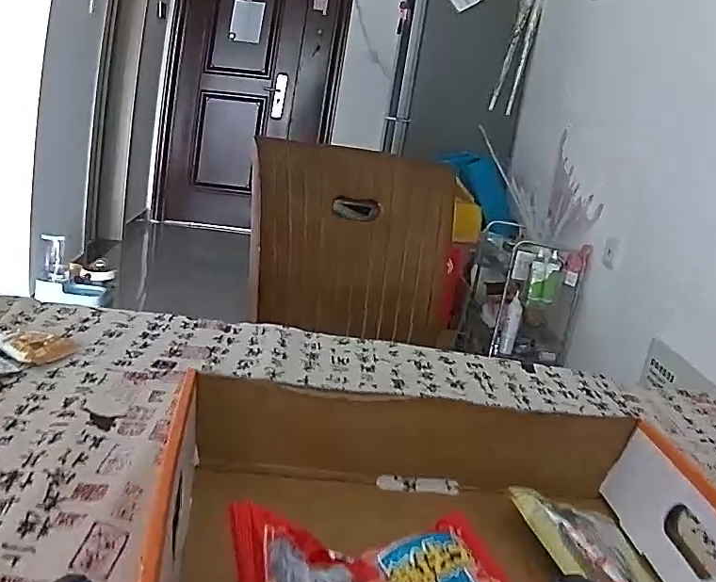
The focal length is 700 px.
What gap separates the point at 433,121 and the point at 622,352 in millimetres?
1613

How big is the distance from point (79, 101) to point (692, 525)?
10.501 ft

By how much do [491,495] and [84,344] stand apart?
39.8cm

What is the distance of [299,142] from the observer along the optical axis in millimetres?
1258

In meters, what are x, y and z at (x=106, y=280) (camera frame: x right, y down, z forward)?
(-1.079, -0.069, 2.922)

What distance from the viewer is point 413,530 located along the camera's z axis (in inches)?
16.75

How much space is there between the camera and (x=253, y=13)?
4.552m

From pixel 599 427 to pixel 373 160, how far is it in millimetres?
910

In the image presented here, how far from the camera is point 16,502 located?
375 mm

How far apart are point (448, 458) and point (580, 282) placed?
1875mm

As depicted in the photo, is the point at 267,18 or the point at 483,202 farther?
the point at 267,18

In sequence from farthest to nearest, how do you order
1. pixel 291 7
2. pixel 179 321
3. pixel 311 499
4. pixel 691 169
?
pixel 291 7 → pixel 691 169 → pixel 179 321 → pixel 311 499

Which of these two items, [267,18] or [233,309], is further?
[267,18]

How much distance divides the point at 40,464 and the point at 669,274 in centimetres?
161.8

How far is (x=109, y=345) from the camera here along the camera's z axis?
63.9cm

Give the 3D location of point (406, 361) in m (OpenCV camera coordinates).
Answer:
(0.050, 0.072, 0.723)

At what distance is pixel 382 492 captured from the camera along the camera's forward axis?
462 mm

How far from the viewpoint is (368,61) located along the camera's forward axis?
15.367 ft

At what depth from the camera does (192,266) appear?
378.9 cm

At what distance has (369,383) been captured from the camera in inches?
25.80

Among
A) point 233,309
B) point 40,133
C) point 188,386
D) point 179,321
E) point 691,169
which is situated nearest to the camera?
point 188,386

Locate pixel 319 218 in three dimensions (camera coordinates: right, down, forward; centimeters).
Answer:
(-6.7, -13.2, 126.2)

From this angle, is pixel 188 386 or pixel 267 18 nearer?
pixel 188 386
